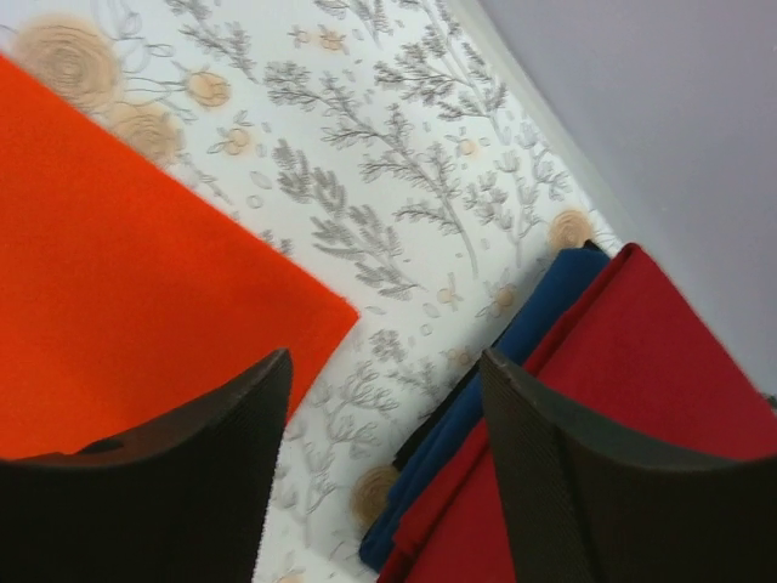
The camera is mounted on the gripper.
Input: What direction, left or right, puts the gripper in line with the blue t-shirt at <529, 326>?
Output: Right.
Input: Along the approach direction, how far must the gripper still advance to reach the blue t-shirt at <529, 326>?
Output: 7.6 centimetres.
